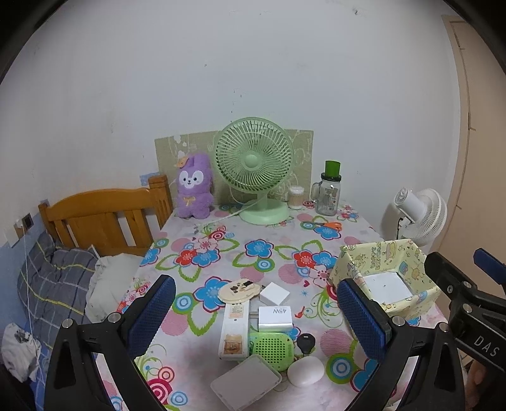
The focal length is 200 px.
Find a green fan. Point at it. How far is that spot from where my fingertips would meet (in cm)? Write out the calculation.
Where the fingertips would meet: at (254, 271), depth ≈ 13.1 cm
Green fan: at (253, 151), depth ≈ 46.0 cm
Forward = object depth - fingertip depth = 46.0 - 13.1 = 32.9 cm
Right of the fingertips ≈ -0.3 cm
Down from the fingertips ≈ -20.5 cm
Total distance = sqrt(forward^2 + right^2 + down^2) = sqrt(32.9^2 + (-0.3)^2 + (-20.5)^2) = 38.8 cm
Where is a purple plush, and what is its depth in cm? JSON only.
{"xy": [194, 176], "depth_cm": 61.9}
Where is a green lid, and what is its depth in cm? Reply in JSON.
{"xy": [332, 167], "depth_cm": 57.6}
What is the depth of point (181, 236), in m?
0.56
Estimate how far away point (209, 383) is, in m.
0.21
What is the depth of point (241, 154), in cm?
46.8
